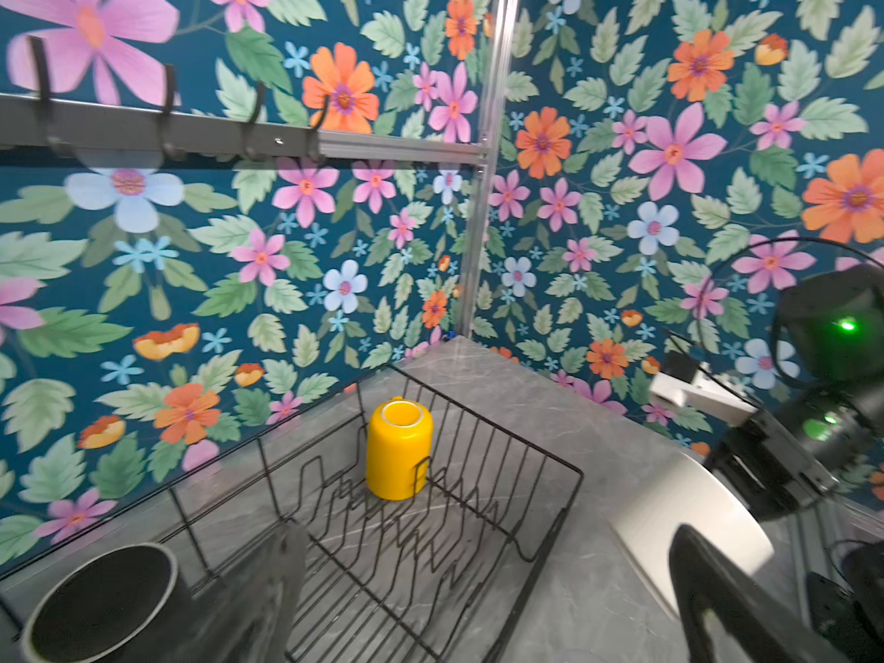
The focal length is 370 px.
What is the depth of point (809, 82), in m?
0.520
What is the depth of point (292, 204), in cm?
51.4
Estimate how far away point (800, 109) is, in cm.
53.2
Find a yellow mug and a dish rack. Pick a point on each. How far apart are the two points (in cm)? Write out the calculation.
Yellow mug: at (400, 422), depth ≈ 46.7 cm
Dish rack: at (433, 560), depth ≈ 44.7 cm
Difference in the image plane ≈ 15.8 cm
Depth difference = 46.7 − 44.7 = 2.0 cm
Straight-line distance = √(difference in the image plane² + depth difference²) = √(15.8² + 2.0²) = 15.9 cm
